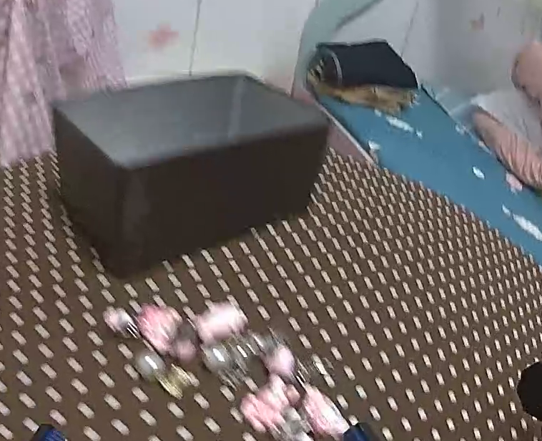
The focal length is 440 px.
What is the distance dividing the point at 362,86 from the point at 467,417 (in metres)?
1.332

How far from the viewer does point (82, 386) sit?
0.164 m

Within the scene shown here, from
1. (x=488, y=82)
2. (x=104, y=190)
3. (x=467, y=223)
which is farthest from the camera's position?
(x=488, y=82)

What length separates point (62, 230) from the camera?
0.792 ft

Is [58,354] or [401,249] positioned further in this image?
[401,249]

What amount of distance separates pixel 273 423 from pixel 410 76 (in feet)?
4.801

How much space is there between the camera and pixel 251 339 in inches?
7.71

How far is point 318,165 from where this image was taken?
11.00 inches

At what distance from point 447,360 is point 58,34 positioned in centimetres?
88.4

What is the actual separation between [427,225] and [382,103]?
119.1cm

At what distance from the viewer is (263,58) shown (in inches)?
61.26

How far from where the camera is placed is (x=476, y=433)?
0.604 feet

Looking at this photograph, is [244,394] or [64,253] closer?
[244,394]

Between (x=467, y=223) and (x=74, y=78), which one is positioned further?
(x=74, y=78)

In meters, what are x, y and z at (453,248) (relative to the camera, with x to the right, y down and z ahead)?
(0.137, 0.016, 0.312)

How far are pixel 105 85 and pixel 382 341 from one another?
3.803 feet

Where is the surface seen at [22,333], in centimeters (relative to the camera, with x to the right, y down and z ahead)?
(-11.5, 4.9, 17.7)

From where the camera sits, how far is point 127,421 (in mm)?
155

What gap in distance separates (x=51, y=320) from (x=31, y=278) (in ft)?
0.109

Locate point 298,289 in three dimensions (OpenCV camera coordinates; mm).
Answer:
(15, 37, 238)

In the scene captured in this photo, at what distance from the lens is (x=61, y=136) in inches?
8.95

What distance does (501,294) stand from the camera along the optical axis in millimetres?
281

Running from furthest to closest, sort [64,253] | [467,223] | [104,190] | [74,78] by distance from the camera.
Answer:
[74,78] > [467,223] > [64,253] > [104,190]
